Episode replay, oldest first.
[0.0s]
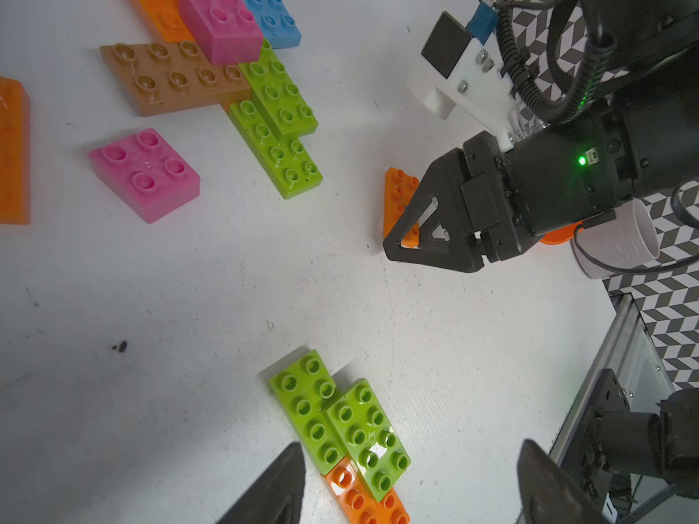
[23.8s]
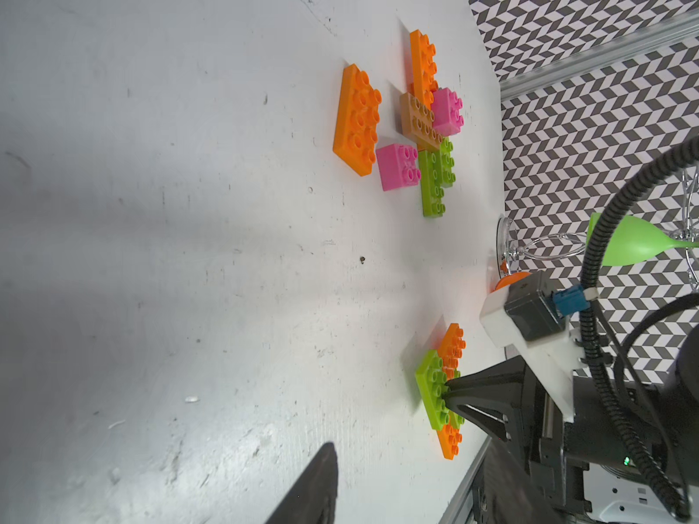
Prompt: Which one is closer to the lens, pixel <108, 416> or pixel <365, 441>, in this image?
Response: pixel <108, 416>

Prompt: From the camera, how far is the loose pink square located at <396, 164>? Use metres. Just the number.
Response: 0.242

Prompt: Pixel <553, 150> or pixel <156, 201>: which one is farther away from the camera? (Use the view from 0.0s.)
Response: pixel <156, 201>

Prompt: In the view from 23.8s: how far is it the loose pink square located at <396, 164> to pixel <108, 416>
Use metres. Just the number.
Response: 0.217

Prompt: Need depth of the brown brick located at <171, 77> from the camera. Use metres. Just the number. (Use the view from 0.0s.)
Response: 0.189

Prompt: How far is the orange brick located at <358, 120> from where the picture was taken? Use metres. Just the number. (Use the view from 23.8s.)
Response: 0.215

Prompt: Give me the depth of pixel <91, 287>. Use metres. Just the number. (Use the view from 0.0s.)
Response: 0.165

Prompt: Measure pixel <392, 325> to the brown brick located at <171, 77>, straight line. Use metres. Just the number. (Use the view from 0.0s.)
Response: 0.199

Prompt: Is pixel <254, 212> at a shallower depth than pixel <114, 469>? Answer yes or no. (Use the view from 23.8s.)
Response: no

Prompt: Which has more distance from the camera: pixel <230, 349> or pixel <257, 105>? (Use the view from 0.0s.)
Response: pixel <257, 105>

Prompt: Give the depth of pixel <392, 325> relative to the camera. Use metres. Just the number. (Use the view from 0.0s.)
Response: 0.231

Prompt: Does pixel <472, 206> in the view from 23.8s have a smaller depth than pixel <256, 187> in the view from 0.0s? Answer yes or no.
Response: no

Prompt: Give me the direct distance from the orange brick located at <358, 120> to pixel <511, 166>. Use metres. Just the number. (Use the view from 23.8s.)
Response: 0.685

